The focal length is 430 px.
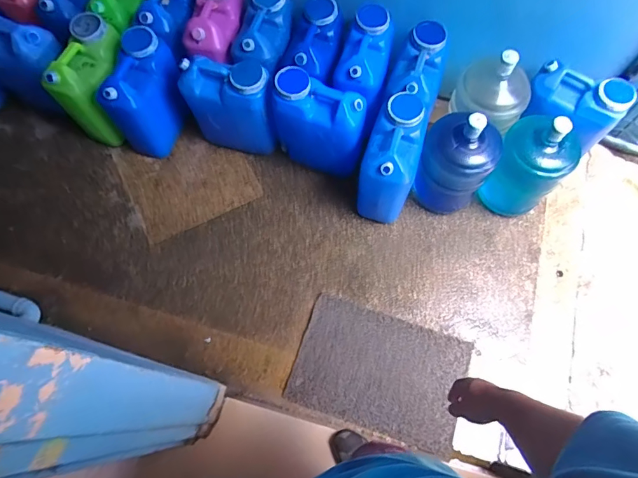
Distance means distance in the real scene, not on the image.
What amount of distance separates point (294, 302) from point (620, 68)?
54.83 inches

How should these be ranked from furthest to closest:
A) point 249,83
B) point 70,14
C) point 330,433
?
point 70,14 > point 249,83 > point 330,433

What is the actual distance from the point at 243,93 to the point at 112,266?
0.812 metres

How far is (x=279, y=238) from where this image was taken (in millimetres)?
1678

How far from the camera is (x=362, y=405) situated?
1443mm

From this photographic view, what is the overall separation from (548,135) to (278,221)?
3.269ft

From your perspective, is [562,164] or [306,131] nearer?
[562,164]

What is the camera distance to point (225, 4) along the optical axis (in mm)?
1595

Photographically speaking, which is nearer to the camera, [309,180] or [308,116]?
[308,116]

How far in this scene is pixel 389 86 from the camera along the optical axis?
151.0 centimetres

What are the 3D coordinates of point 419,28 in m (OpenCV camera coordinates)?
(0.361, -0.755, 1.511)

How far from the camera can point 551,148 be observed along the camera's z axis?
52.54 inches

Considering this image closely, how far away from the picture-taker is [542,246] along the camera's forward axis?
161.1cm

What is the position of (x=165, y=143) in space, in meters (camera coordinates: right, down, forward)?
(-0.619, -0.388, 1.746)

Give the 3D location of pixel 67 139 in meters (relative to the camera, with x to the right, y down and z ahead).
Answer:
(-1.039, -0.413, 1.800)

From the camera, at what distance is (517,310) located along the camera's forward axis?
5.066ft

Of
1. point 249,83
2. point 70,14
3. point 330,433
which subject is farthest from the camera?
point 70,14

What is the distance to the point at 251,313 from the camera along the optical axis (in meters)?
1.578

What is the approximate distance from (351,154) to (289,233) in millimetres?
396

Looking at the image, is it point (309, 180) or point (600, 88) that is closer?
point (600, 88)

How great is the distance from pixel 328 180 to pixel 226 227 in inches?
17.76

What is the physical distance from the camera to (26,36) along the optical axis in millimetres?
1514

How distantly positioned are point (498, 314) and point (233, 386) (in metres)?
0.990
